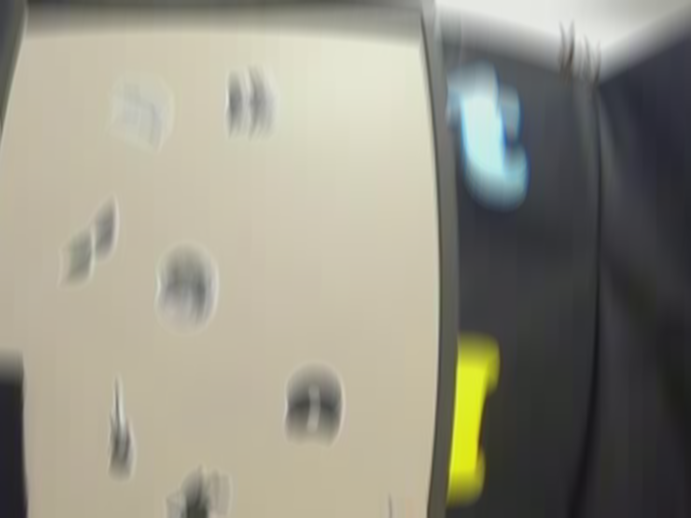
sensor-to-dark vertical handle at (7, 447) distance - 34 cm.
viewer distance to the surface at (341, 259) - 42 cm.
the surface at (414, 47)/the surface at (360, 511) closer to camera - The surface at (360, 511).
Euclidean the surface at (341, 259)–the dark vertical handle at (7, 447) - 29 cm.
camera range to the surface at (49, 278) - 38 cm.
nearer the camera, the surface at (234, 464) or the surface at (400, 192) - The surface at (234, 464).
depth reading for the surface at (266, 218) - 42 cm.
